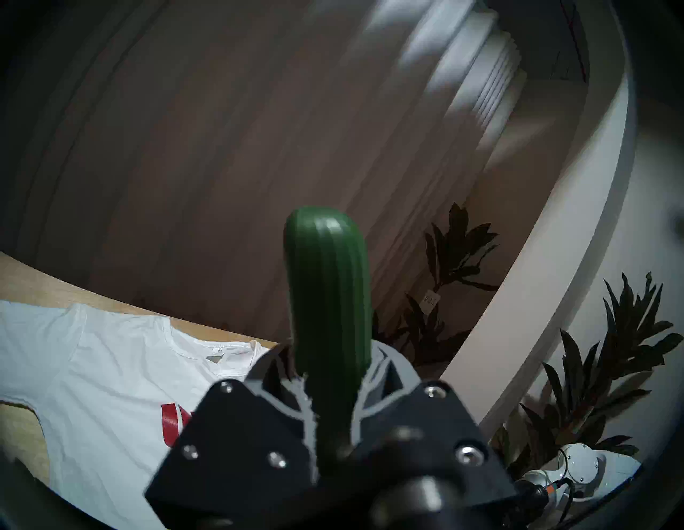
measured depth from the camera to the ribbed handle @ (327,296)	0.08 meters
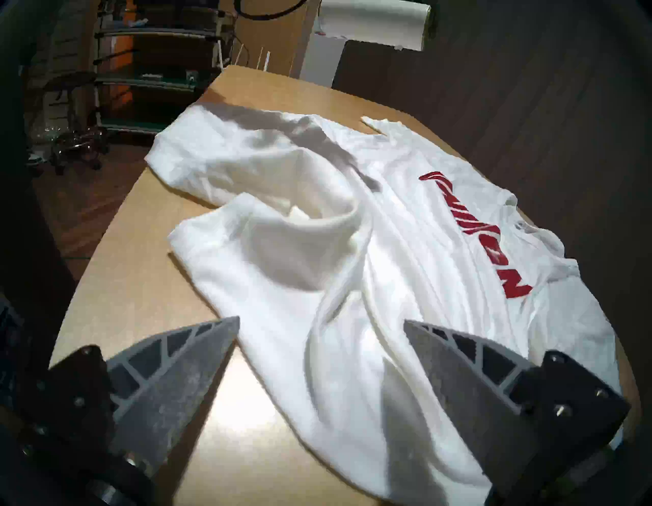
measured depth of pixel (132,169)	1.27 meters
